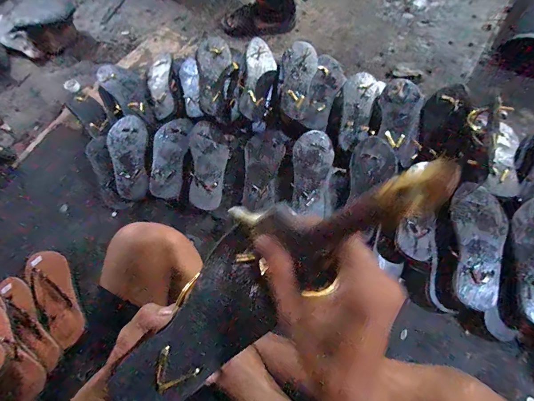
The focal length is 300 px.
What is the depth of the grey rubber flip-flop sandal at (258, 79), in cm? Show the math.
Edge pixels: (263, 40), (252, 121)
Actual span: about 21.9 cm
Span in the image = sqrt((263 - 252)^2 + (121 - 40)^2) = 82 px
Depth = focal length * actual span / span in the image = 300 * 21.9 / 82 = 80.1 cm
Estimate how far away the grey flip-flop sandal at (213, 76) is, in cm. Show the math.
Edge pixels: (211, 36), (219, 116)
Actual span: about 21.7 cm
Span in the image = sqrt((219 - 211)^2 + (116 - 36)^2) = 80 px
Depth = focal length * actual span / span in the image = 300 * 21.7 / 80 = 81.4 cm
